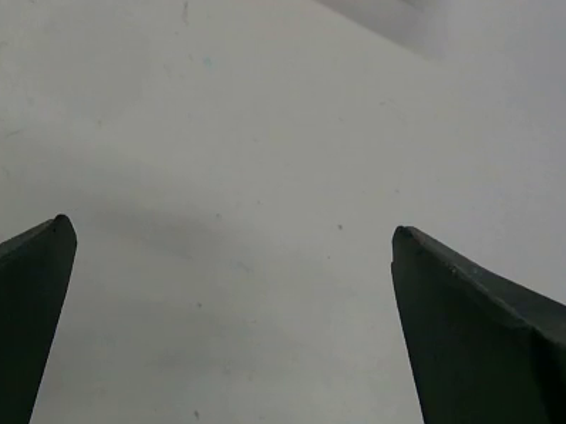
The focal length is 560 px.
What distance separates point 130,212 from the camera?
0.267 metres

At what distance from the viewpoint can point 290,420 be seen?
0.296 m

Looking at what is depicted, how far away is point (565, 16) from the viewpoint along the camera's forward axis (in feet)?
2.104

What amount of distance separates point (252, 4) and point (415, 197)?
17.4 centimetres

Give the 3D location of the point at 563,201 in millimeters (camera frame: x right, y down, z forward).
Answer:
(260, -11, 529)

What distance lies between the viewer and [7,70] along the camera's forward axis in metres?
0.245

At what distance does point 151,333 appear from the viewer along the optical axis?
261 mm

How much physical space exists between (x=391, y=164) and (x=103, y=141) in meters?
0.207

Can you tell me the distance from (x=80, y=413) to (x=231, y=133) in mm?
162

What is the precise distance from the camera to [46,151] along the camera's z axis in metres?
0.248

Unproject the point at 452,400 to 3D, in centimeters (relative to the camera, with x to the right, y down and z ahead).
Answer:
(3.2, 3.5, 10.9)

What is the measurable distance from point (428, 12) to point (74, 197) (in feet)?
1.149

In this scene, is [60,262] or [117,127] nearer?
[60,262]

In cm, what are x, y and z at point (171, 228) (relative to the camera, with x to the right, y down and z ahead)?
(-5.6, 0.8, 27.9)

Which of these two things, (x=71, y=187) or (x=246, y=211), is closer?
(x=71, y=187)

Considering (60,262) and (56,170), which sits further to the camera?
(56,170)

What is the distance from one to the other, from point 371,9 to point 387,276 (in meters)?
0.205

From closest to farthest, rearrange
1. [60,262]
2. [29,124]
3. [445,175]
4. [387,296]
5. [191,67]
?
[60,262] < [29,124] < [191,67] < [387,296] < [445,175]

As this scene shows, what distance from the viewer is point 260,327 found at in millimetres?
298

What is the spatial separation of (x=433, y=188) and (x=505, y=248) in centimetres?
8.9

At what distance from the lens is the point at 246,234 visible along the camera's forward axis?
306 millimetres

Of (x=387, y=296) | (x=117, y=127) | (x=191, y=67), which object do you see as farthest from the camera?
(x=387, y=296)

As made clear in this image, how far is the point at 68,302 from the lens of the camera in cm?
24.1
